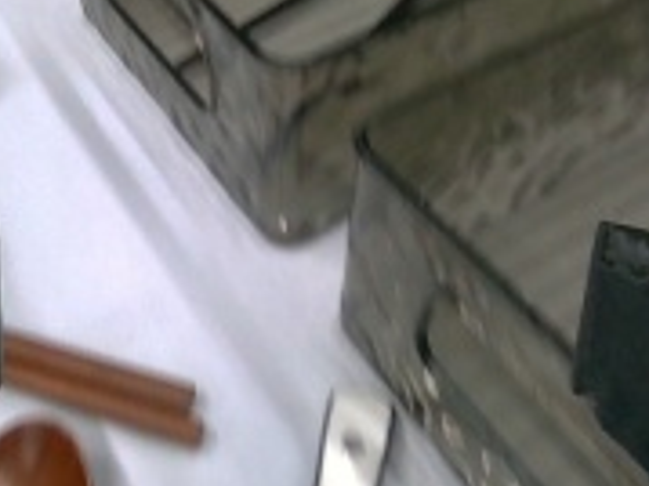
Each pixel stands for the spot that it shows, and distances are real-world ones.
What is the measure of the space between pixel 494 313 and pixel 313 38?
182 mm

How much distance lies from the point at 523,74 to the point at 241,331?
10.4 centimetres

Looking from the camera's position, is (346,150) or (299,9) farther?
(299,9)

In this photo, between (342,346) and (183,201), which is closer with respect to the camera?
(342,346)

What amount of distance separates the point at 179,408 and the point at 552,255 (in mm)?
122

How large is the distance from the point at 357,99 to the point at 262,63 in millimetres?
31

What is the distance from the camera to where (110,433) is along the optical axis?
21.0 centimetres

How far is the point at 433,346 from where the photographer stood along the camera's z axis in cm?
18.7

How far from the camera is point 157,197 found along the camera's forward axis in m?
0.260

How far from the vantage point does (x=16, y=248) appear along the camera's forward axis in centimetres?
24.4

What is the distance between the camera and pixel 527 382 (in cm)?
16.0

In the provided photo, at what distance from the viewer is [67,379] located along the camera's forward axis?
0.210 meters

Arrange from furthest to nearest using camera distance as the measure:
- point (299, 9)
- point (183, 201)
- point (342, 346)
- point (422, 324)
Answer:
point (299, 9), point (183, 201), point (342, 346), point (422, 324)

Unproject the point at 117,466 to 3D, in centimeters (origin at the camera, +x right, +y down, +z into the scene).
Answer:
(-5.5, 5.9, 20.5)

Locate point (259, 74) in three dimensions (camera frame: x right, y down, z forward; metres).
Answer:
(-0.017, -0.042, 0.196)

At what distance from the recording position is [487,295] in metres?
0.156

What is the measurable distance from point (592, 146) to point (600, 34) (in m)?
0.059

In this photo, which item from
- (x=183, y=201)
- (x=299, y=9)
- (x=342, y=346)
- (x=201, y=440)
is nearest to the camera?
(x=201, y=440)

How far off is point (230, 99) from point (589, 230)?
12.0 centimetres

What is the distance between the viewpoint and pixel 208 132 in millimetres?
248

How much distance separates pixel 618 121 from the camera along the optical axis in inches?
10.29

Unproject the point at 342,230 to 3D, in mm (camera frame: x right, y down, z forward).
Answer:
(5, -4, 256)
